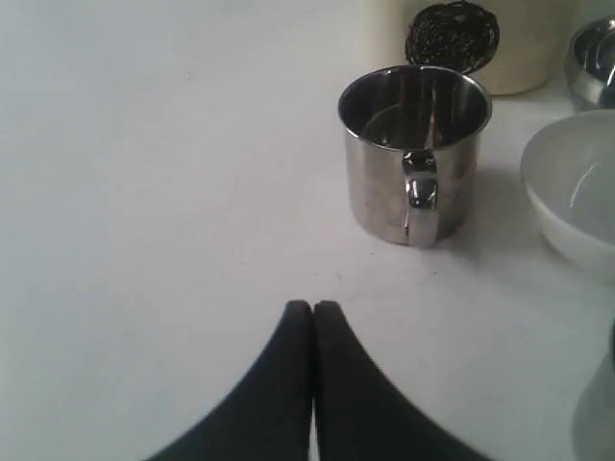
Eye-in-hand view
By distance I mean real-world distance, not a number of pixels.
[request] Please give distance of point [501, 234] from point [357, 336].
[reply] 10.8 centimeters.
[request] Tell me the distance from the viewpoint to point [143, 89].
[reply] 46.2 centimeters.
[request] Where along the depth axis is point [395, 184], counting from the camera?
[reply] 25.4 centimeters.
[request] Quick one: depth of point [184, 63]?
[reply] 49.1 centimeters.
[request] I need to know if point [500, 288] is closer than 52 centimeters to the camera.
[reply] Yep.
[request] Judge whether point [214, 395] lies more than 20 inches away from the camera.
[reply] Nope.
